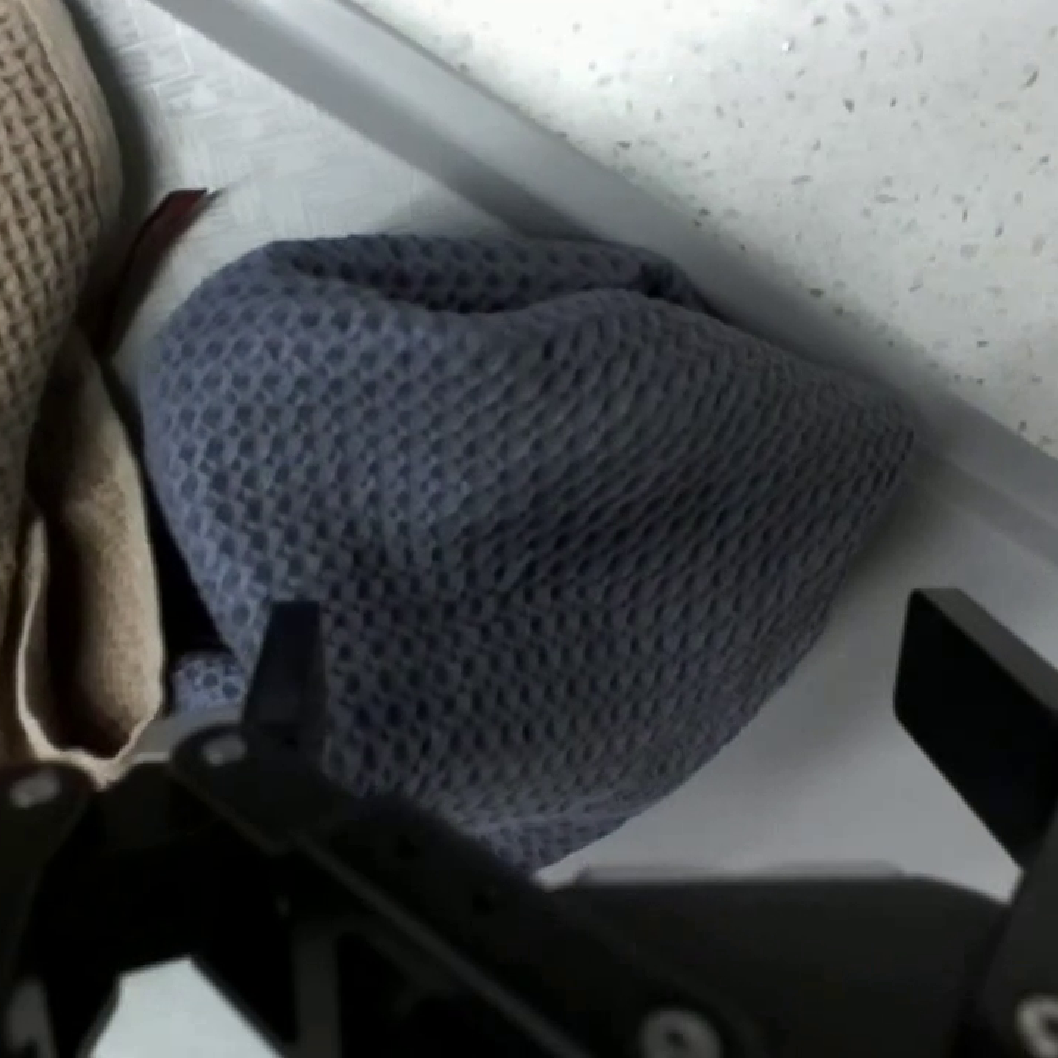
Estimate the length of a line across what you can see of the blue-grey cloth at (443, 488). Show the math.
Physical span ≈ 13.9 cm
Edges: (161, 332), (785, 677)
Apparent span = √((785 - 161)² + (677 - 332)²) = 713 px
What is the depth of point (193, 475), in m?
0.18
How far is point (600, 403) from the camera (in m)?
0.18
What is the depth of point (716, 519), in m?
0.20
